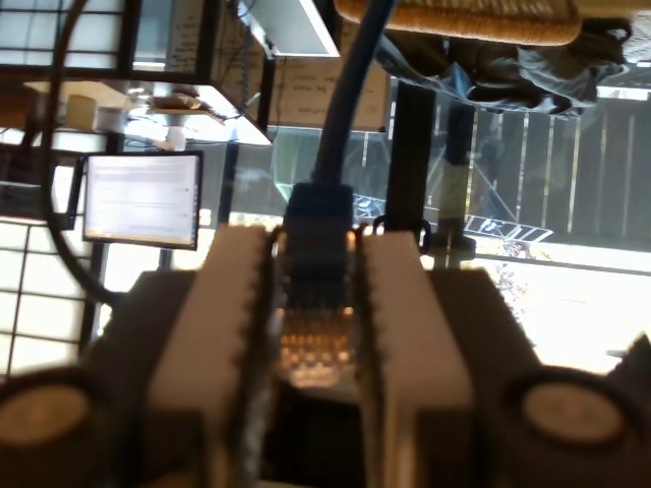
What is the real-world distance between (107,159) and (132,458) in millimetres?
2444

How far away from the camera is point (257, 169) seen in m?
3.081

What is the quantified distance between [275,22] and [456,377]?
1.954m

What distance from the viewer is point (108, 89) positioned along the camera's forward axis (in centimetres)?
185.7

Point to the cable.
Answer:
(342, 103)

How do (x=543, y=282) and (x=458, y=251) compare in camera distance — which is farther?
(x=543, y=282)

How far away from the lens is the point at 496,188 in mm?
3219

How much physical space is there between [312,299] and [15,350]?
3.352m

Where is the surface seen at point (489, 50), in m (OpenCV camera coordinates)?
(0.546, -0.648, 2.043)

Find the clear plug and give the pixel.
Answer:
(316, 341)

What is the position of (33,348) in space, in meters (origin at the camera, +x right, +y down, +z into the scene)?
(-1.417, 0.489, 3.054)

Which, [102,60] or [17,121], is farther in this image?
[102,60]

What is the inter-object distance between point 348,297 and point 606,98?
349.3cm

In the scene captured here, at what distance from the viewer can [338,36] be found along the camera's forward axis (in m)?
2.127

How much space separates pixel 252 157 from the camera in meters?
3.065

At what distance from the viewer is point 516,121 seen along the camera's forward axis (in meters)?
3.197

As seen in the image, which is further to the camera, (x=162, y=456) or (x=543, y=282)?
(x=543, y=282)

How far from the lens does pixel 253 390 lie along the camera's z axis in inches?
3.09

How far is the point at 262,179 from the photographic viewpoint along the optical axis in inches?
121.88
